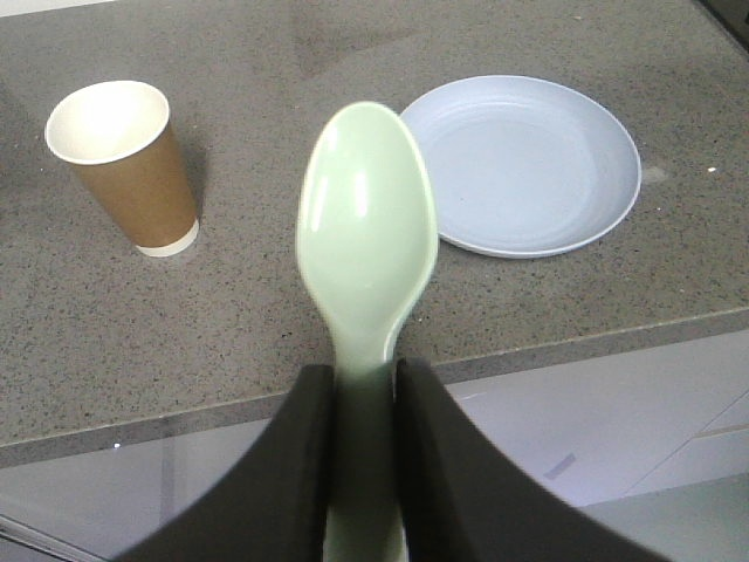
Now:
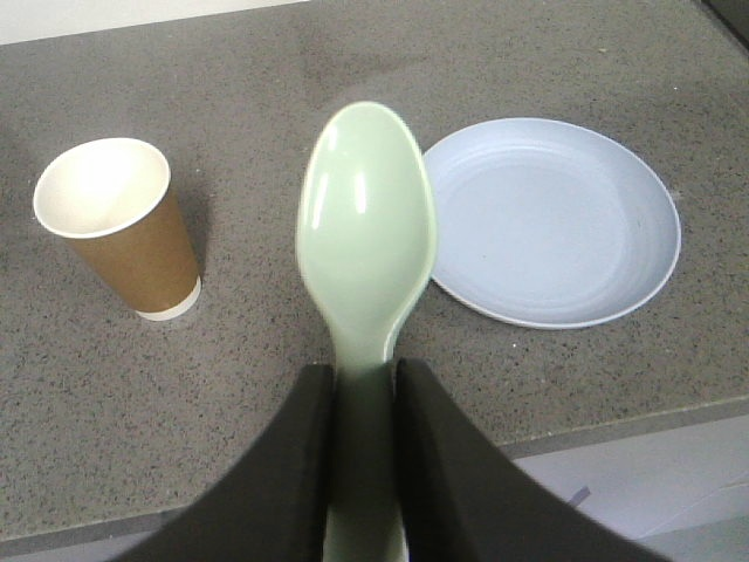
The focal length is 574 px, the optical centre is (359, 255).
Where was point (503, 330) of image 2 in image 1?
[478, 262]
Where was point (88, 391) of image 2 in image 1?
[95, 317]
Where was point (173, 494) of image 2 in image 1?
[174, 402]
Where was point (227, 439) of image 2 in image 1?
[224, 356]
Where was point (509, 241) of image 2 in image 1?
[485, 185]
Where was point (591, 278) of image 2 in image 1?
[559, 216]
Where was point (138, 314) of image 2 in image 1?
[141, 250]
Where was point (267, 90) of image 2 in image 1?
[261, 55]
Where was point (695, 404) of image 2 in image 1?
[651, 323]
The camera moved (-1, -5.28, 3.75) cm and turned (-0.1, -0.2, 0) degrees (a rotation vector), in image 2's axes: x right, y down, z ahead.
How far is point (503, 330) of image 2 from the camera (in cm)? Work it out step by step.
In image 1: (478, 262)
Lens distortion: small
Without the rotation = (478, 262) rotated by (0.1, 0.2, 0) degrees = (480, 261)
Parallax in y = 261 − 330 = -69 px
Pixels from centre = 261 − 255 = 6 px
Depth = (focal length × move down − pixels from centre × move ahead) ÷ parallax = (574 × (-5.28) − 6 × 3.75) ÷ (-69) = (-3030.72 − 22.5) ÷ (-69) = -3053.22 ÷ (-69) = 44.2 cm
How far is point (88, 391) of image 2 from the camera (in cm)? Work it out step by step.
In image 1: (95, 317)
Lens distortion: small
Without the rotation = (95, 317) rotated by (0.1, 0.2, 0) degrees = (97, 316)
Parallax in y = 316 − 391 = -75 px
Pixels from centre = 316 − 255 = 61 px
Depth = (focal length × move down − pixels from centre × move ahead) ÷ parallax = (574 × (-5.28) − 61 × 3.75) ÷ (-75) = (-3030.72 − 228.75) ÷ (-75) = -3259.47 ÷ (-75) = 43.5 cm
